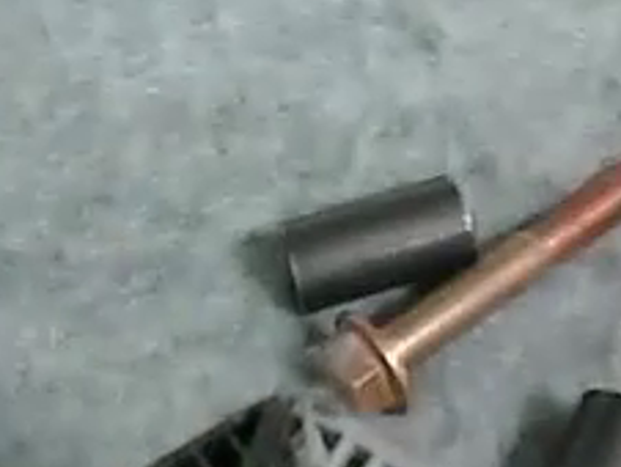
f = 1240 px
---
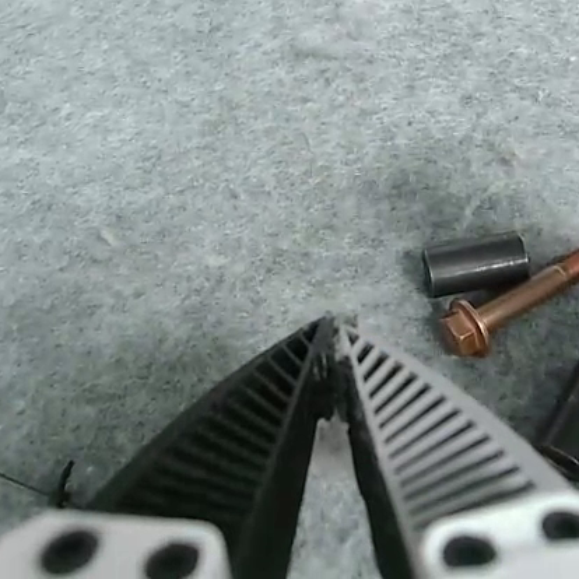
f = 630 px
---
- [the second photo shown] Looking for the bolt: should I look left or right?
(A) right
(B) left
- A
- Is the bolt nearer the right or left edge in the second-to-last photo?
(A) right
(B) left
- A
